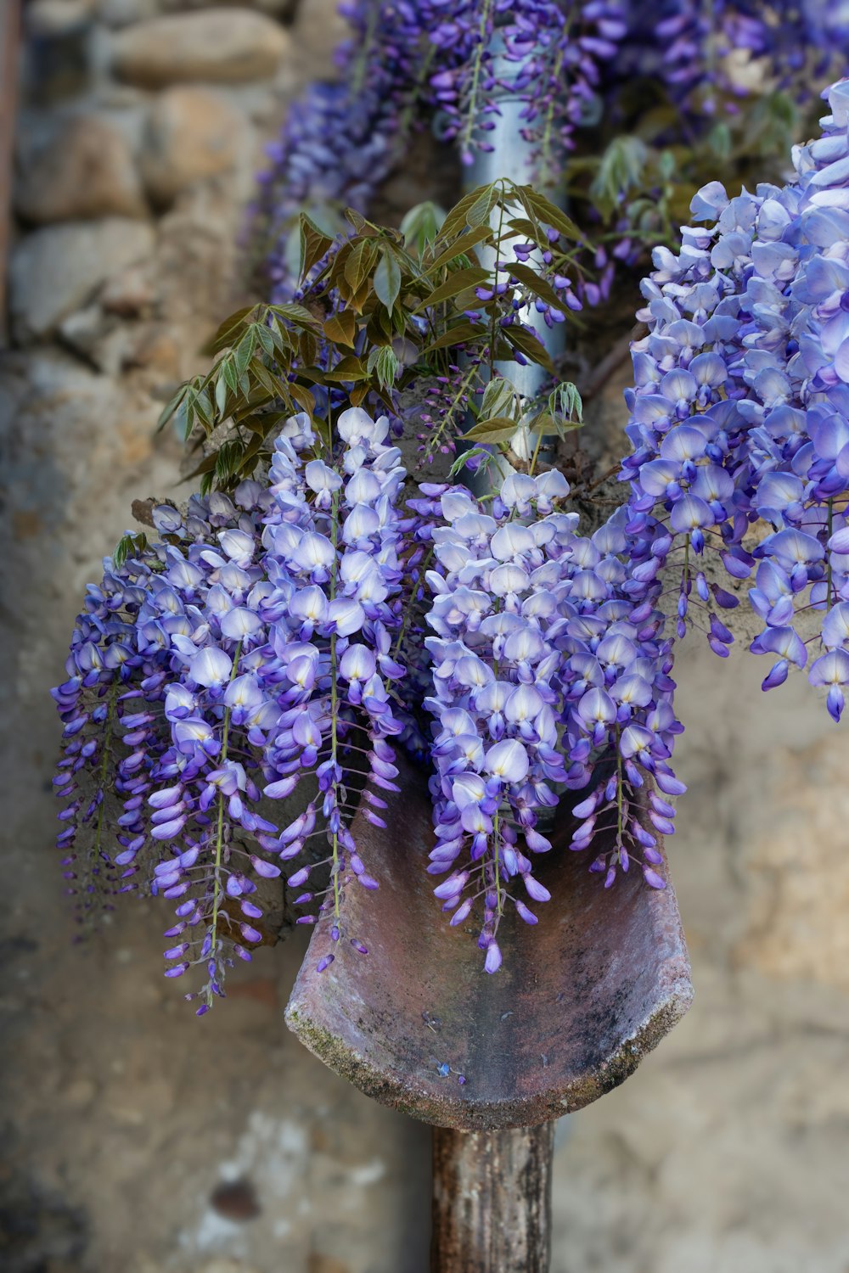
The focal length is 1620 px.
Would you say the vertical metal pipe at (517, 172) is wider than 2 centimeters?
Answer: Yep
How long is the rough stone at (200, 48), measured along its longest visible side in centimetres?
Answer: 12.9 centimeters
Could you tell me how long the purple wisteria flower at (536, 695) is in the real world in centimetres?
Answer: 21.6 centimeters
